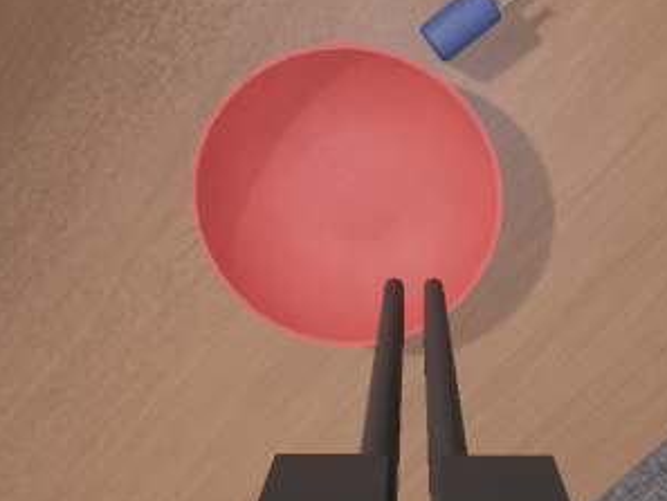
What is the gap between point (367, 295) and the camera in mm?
358

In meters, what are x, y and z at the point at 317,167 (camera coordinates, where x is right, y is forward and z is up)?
(-0.008, 0.350, 0.052)

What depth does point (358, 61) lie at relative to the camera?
30.0 centimetres

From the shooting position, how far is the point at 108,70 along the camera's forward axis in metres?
0.35

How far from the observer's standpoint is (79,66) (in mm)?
356

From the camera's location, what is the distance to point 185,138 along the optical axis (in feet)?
1.18

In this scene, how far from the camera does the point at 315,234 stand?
14.34 inches

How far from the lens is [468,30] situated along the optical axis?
0.28 metres

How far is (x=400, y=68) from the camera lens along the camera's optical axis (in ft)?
0.96

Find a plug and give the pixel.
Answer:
(466, 19)

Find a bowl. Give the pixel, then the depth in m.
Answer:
[344,189], 0.352 m
